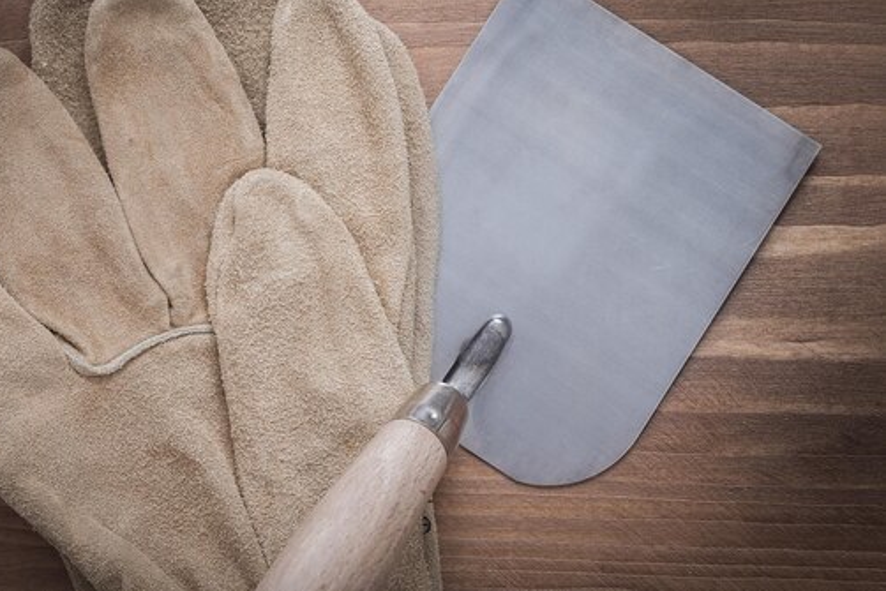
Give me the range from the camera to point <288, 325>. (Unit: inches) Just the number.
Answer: 16.5
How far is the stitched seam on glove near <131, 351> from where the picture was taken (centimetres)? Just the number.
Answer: 41.4
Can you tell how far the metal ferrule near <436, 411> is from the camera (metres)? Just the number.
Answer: 0.386
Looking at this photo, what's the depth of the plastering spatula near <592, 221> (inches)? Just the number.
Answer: 17.2
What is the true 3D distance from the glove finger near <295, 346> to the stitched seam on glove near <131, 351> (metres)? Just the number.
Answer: 0.046
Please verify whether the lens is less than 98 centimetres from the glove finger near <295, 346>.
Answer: yes
